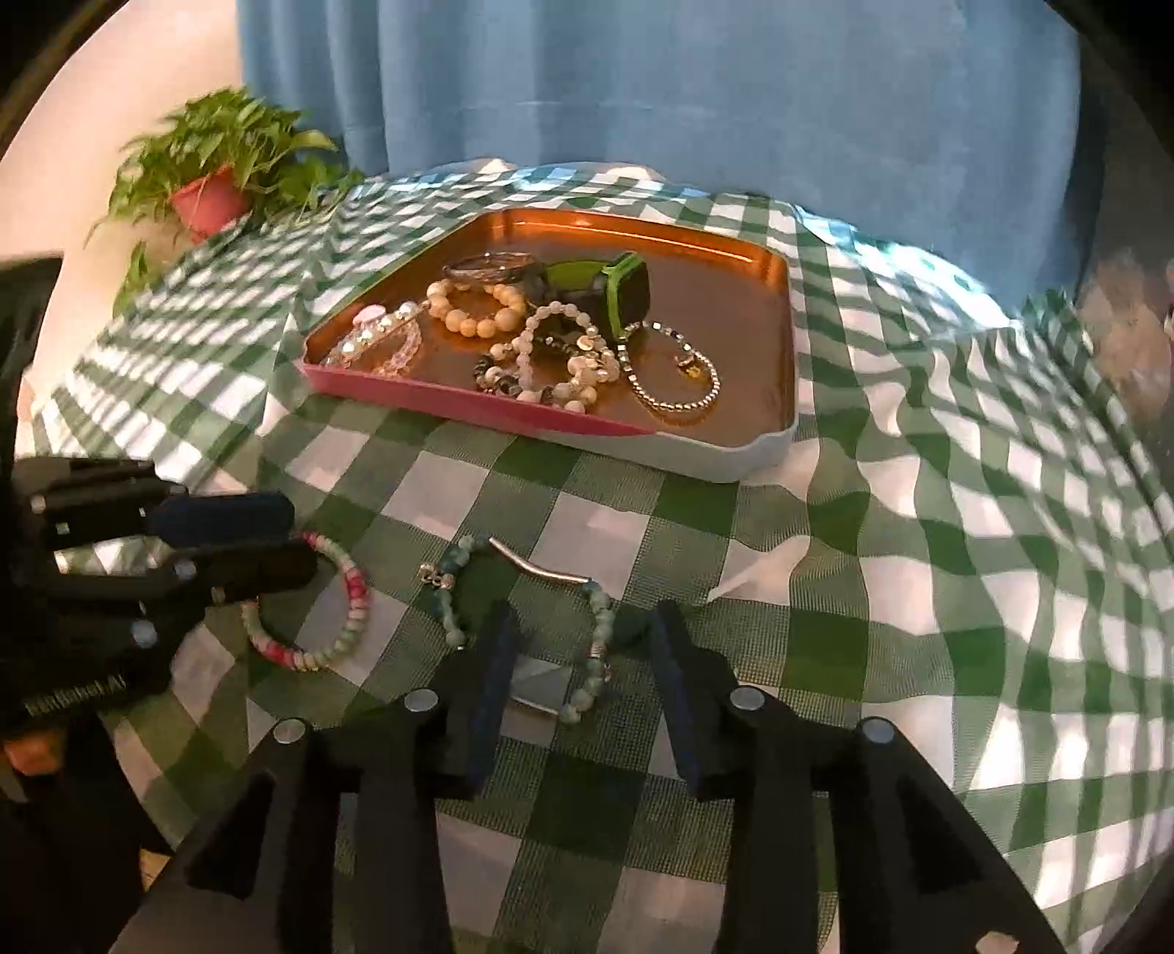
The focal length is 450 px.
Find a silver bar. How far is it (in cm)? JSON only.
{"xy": [523, 564], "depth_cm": 13.8}
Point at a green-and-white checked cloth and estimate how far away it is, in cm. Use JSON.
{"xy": [952, 561], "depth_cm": 13.0}
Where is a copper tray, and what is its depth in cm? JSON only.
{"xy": [719, 289], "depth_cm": 26.6}
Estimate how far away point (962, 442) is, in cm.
17.3
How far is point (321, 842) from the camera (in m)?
0.047
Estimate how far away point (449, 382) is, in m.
0.197
